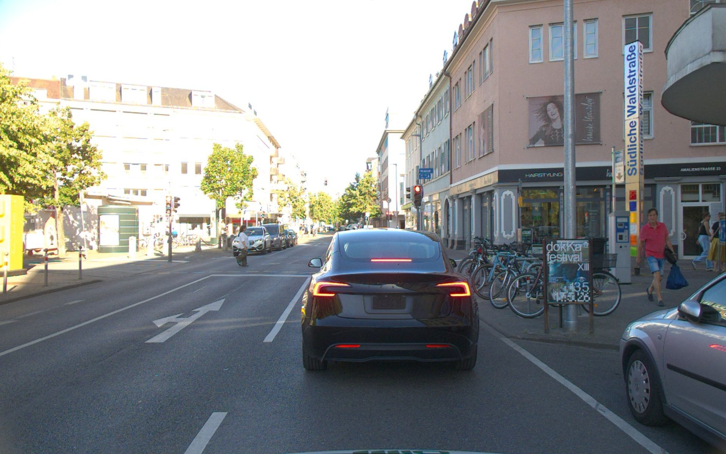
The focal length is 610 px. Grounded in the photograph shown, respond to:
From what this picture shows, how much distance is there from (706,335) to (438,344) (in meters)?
2.34

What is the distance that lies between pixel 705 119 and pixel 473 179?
1874 cm

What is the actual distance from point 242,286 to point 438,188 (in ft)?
103

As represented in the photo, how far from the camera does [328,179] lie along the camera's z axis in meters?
64.7

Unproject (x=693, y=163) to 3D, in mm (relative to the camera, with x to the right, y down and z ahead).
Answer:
(13190, -2333, 24830)

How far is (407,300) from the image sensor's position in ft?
18.8

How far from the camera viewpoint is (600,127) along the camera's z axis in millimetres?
26104

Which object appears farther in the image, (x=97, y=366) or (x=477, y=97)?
(x=477, y=97)

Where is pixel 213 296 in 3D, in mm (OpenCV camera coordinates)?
(-3436, 1535, 13488)

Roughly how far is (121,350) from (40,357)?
35.0 inches

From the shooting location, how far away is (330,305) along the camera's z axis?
5.78 metres

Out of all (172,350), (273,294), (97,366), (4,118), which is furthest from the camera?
(4,118)

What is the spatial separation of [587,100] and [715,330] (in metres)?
24.1

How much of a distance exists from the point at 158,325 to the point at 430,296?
538 cm

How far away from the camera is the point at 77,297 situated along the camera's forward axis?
1444 cm

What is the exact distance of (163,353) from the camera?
735 cm

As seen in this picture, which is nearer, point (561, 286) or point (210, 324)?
point (561, 286)

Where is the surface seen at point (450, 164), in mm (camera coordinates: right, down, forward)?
(5344, -3672, 40022)

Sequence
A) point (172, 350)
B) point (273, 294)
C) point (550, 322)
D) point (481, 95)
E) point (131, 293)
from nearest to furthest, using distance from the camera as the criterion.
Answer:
point (172, 350) → point (550, 322) → point (273, 294) → point (131, 293) → point (481, 95)

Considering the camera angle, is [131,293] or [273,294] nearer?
[273,294]

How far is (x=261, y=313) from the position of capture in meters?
10.6

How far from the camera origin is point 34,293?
1512 centimetres

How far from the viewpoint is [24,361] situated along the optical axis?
721cm
